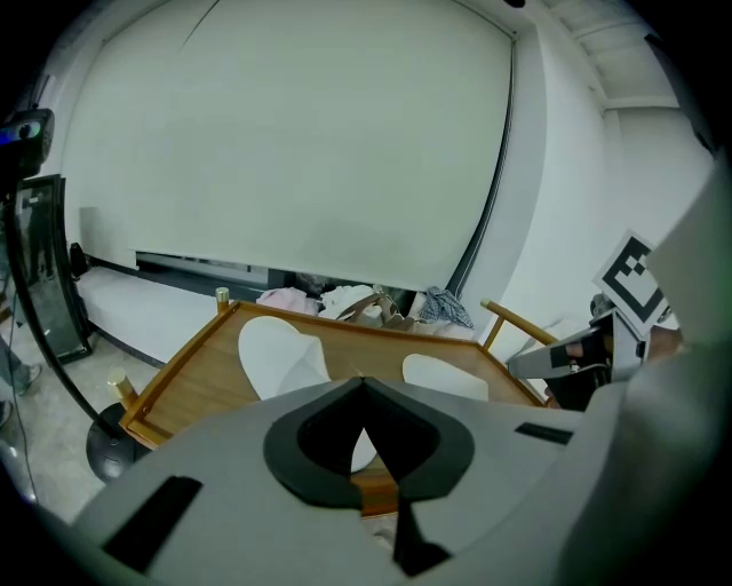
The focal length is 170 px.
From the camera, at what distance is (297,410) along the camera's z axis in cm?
6.6

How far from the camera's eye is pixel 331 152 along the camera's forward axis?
501 millimetres

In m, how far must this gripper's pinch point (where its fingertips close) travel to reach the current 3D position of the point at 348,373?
0.16

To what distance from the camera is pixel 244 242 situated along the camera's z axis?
22.96 inches

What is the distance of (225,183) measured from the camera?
46.8 cm

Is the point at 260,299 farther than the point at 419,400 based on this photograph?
Yes

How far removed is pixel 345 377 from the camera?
242 mm

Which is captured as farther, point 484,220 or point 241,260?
point 484,220

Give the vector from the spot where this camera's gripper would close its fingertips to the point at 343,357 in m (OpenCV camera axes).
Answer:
(-0.037, 0.050, 0.170)

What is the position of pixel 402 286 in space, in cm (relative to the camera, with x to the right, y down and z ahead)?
(19.8, -4.5, 82.5)

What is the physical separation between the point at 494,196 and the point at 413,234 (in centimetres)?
46.1

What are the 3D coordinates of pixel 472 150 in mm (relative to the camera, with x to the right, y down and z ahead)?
(494, -645, 549)

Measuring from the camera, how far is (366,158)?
530 millimetres

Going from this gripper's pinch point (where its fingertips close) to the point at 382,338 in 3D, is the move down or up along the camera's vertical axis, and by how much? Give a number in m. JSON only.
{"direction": "down", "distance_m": 0.039}

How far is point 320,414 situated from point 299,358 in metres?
0.16

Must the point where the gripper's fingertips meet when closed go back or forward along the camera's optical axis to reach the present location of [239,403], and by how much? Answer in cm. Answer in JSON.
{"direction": "forward", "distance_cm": 4.0}

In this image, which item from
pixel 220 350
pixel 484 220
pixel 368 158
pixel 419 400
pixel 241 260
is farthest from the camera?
pixel 484 220

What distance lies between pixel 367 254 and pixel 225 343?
0.60 meters

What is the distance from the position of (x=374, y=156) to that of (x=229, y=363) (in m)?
0.73

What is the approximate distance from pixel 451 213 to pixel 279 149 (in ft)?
2.42

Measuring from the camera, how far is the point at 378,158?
1.756 ft

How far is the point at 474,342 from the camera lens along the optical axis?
1.412 feet

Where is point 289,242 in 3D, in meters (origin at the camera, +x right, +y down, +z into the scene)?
(-0.276, -0.210, 0.626)

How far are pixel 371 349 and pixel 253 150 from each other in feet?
2.43

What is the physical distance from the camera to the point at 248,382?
179mm

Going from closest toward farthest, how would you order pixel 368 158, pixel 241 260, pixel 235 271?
pixel 368 158, pixel 241 260, pixel 235 271
